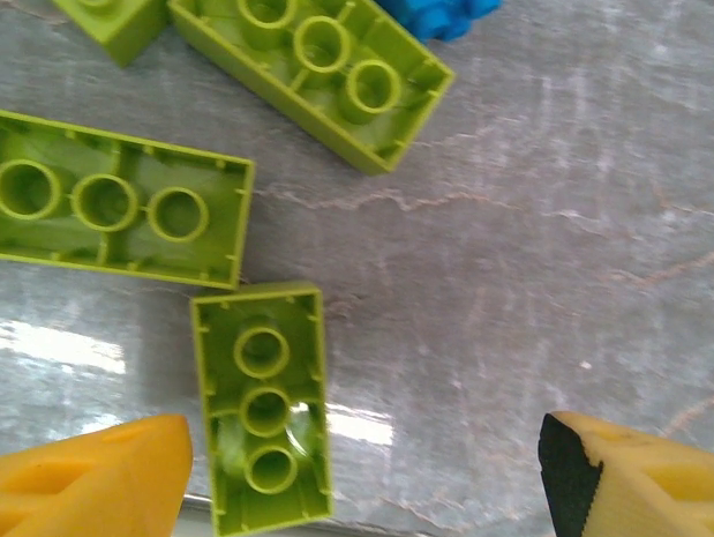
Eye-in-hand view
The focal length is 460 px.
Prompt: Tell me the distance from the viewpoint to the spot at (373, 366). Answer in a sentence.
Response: The z-distance from the camera to the spot at (373, 366) is 14.7 cm.

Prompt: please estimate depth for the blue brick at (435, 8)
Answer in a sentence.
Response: The scene depth at the blue brick at (435, 8) is 10.9 cm.

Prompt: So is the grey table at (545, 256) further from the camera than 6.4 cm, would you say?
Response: Yes.

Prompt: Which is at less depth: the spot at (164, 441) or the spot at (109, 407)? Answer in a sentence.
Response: The nearer to the camera, of the spot at (164, 441) and the spot at (109, 407), is the spot at (164, 441).

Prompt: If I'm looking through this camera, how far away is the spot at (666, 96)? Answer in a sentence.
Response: The camera is separated from the spot at (666, 96) by 16.4 cm.

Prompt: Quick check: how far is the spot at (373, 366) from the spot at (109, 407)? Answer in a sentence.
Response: The actual distance between the spot at (373, 366) and the spot at (109, 407) is close to 7.9 cm.

